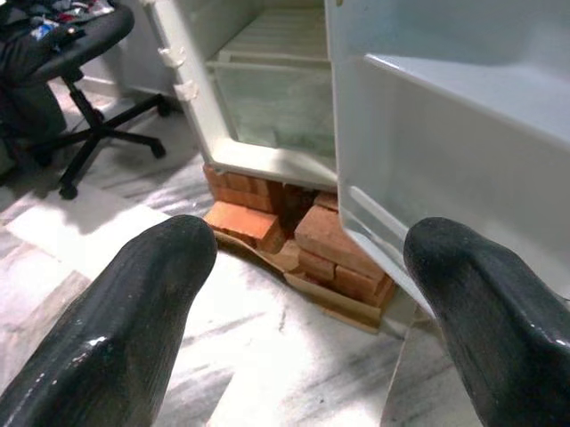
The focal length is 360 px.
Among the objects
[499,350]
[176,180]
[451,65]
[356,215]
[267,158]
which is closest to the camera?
[499,350]

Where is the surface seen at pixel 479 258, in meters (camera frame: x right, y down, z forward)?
(0.038, 0.009, 0.073)

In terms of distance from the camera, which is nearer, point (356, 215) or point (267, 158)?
point (356, 215)

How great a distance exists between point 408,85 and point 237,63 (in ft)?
1.589

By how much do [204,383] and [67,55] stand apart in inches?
37.78

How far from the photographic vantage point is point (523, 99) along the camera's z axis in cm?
29.0

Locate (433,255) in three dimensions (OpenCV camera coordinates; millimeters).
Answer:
(35, 10, 87)

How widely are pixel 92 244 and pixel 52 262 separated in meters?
0.127

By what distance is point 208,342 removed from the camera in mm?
834

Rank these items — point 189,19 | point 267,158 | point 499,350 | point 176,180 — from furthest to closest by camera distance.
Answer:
point 176,180 → point 267,158 → point 189,19 → point 499,350

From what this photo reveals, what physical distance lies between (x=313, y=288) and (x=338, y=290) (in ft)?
0.187

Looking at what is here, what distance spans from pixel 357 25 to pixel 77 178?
1.299 m

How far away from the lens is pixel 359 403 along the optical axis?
708mm

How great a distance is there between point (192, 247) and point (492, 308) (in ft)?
0.214

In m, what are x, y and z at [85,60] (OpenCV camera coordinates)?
(-0.597, -0.450, 1.071)

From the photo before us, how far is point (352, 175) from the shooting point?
0.542 m

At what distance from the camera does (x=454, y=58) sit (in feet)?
1.109

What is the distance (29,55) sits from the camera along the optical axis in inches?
38.38

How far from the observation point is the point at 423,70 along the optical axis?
34.5 cm

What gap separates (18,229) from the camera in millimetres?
1228

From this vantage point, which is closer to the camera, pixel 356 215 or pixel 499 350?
pixel 499 350

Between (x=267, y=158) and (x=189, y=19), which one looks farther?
(x=267, y=158)

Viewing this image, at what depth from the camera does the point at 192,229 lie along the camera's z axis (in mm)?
92
